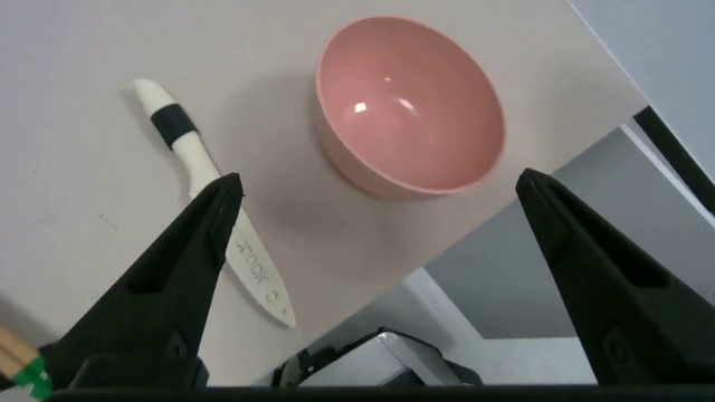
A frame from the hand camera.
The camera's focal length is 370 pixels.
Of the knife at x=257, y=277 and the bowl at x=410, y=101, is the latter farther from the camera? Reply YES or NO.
YES.

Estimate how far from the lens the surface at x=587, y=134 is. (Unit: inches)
~17.6 inches.

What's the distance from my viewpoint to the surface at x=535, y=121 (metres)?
~0.425 metres.

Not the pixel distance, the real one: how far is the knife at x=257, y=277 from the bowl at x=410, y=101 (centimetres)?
~21.0 centimetres.

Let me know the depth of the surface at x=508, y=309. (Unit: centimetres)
~90.0 centimetres.

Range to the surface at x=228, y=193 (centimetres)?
~11.7 centimetres.

